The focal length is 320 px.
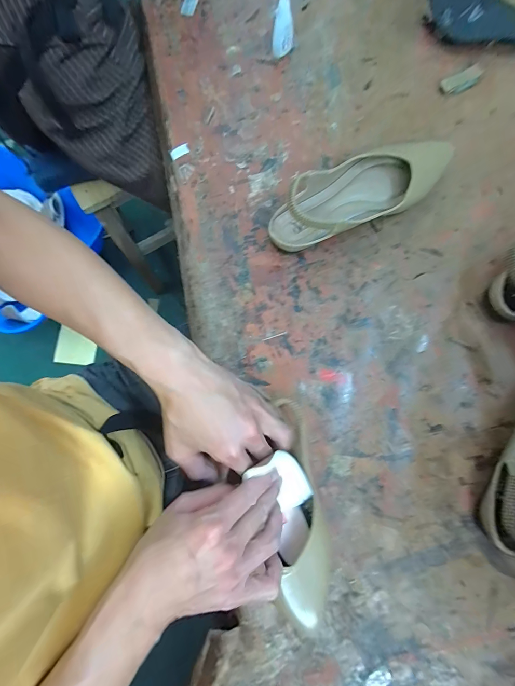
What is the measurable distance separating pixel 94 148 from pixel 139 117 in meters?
0.091

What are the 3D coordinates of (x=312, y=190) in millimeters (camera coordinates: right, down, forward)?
(70, -195, 408)

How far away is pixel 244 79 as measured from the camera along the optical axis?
1.562ft

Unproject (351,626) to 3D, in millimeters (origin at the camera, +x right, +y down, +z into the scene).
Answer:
(97, 293, 331)

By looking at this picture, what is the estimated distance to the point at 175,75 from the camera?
47.5cm

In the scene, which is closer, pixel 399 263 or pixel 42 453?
pixel 42 453

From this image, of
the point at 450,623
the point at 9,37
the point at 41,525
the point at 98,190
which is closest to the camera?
the point at 41,525

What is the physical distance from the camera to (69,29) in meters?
0.433

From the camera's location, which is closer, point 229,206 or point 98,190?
point 229,206

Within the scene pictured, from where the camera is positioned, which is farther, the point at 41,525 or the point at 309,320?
the point at 309,320

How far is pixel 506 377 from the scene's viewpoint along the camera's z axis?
1.261 feet

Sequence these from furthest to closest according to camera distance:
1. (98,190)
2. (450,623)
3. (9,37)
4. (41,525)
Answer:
(98,190) → (9,37) → (450,623) → (41,525)

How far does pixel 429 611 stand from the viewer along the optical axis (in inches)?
13.08

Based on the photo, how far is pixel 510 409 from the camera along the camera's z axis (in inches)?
14.84

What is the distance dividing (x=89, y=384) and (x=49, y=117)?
417 millimetres

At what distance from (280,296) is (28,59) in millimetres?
487

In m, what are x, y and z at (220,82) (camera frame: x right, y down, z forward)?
(-0.055, -0.387, 0.475)

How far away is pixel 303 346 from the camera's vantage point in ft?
1.307

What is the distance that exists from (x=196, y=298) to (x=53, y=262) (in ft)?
0.601

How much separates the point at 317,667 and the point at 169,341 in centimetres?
35.9

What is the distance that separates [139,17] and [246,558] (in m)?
0.778

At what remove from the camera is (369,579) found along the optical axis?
1.121 feet

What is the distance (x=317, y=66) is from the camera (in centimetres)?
47.8
